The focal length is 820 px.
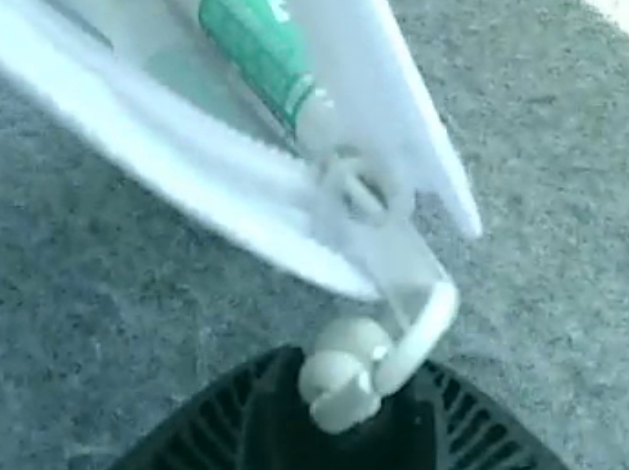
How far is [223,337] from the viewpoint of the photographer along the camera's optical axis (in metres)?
0.25

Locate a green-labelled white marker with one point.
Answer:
(256, 35)

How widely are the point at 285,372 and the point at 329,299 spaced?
0.460 ft

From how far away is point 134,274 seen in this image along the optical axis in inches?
10.23

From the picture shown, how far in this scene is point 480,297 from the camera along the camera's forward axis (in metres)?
0.26

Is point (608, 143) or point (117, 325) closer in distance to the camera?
point (117, 325)

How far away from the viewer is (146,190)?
275mm

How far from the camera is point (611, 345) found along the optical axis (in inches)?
10.14

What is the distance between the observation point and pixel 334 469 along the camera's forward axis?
11.3cm

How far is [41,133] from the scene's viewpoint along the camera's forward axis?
28.3 cm

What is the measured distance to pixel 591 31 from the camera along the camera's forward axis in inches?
12.79

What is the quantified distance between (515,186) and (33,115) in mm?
166

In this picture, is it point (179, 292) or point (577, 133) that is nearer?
point (179, 292)

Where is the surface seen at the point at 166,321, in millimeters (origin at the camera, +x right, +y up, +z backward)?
(-44, -26, -253)

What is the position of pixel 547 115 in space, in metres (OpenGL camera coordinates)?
(0.088, 0.045, -0.302)

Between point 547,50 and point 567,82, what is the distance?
18 mm

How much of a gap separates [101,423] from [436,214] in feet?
0.41

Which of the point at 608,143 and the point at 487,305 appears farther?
the point at 608,143
